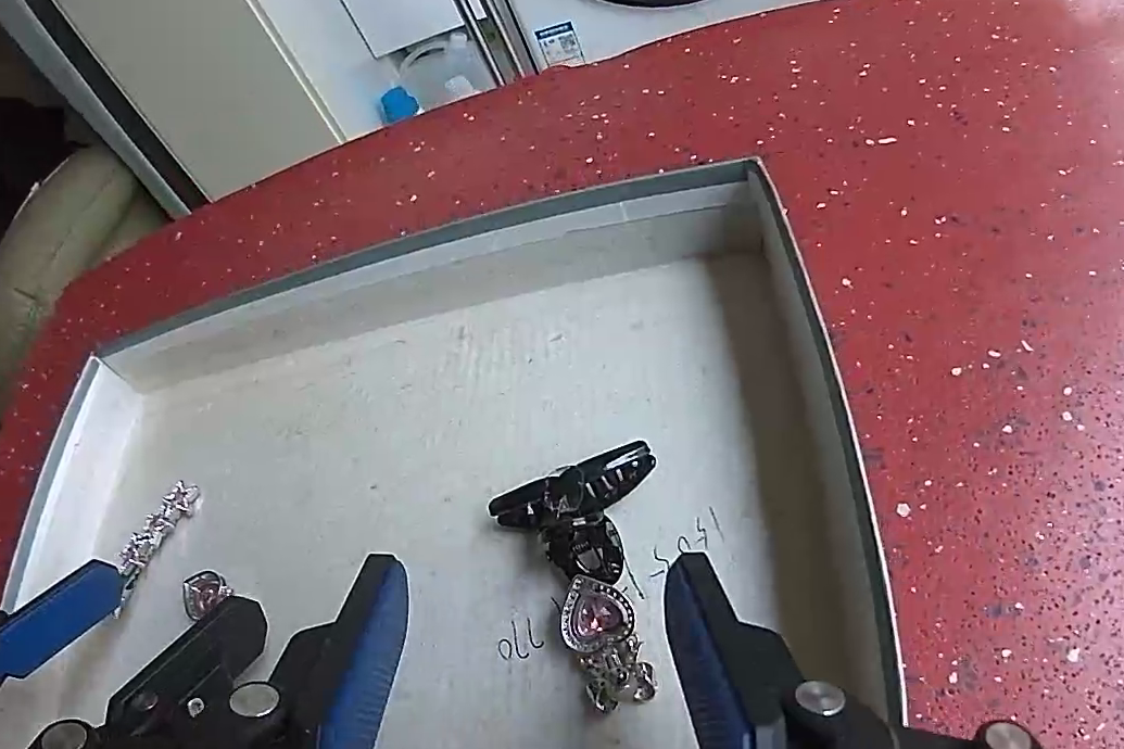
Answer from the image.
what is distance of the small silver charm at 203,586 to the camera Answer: ~19.7 cm.
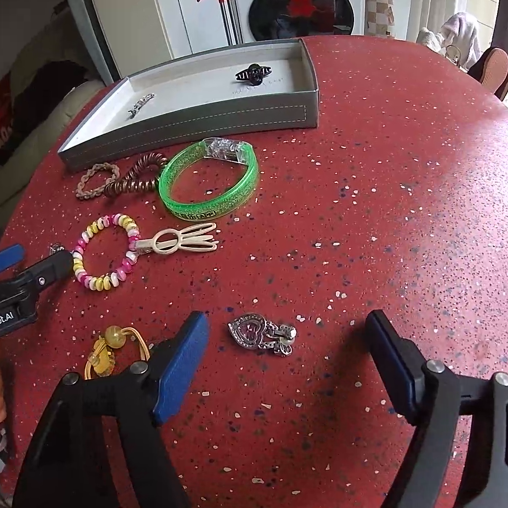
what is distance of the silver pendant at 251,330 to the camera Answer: ~12.1 cm.
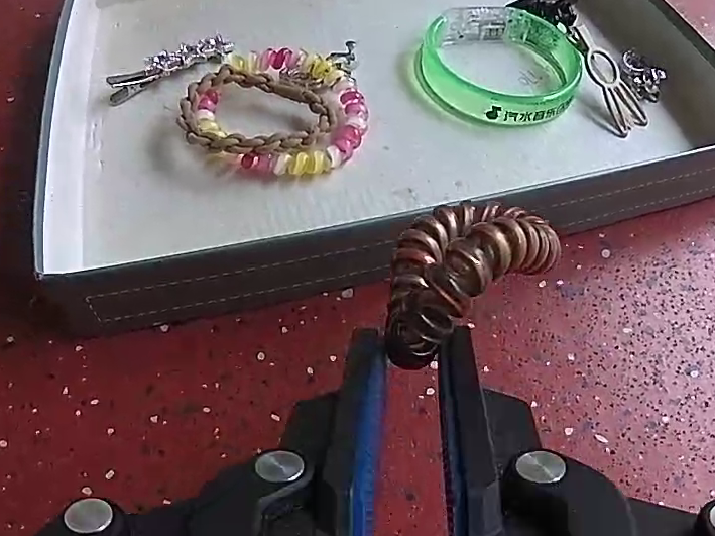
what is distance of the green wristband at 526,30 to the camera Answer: ~30.2 cm.
